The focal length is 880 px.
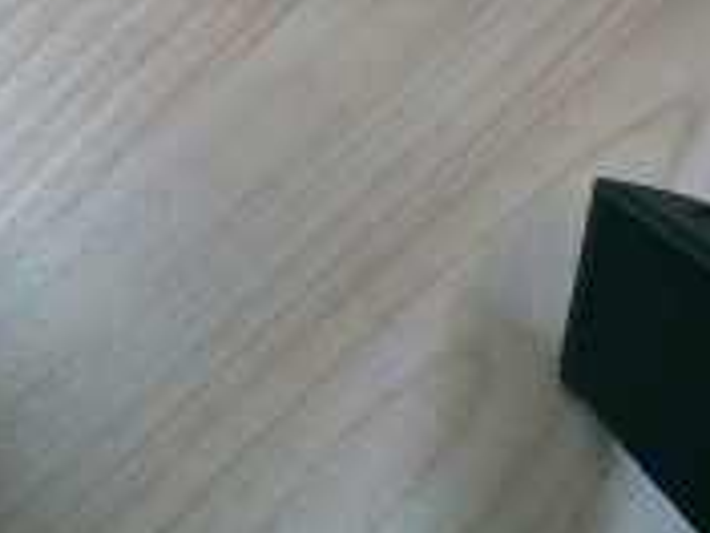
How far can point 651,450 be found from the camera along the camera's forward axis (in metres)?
0.089

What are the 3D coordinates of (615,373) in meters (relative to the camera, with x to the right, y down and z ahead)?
(0.024, 0.010, 0.092)

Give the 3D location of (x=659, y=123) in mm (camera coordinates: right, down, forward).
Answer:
(40, -20, 129)

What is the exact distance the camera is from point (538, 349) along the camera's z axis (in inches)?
4.41

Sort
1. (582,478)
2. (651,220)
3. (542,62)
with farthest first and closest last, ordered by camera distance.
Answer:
(542,62) > (582,478) > (651,220)

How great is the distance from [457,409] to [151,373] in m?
0.036

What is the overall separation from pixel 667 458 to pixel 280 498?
39mm

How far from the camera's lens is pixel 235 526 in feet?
0.317

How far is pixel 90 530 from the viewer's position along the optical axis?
3.66 inches

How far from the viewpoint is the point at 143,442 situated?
98mm

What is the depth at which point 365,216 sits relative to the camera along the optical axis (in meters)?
0.115

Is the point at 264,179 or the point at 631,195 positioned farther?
the point at 264,179

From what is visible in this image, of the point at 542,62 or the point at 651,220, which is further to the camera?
the point at 542,62

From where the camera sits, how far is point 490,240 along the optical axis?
0.117 m

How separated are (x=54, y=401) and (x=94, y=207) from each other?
2.5cm

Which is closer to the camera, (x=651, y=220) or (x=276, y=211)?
(x=651, y=220)

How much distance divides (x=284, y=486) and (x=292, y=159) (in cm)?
4.2

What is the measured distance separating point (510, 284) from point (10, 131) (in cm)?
6.7

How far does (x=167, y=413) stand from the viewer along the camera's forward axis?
0.100 metres

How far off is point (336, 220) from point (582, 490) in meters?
0.042

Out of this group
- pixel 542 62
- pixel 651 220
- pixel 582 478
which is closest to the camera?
pixel 651 220

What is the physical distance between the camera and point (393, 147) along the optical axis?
11.9 centimetres

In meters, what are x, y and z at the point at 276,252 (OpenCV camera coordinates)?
(-0.010, -0.002, 0.110)
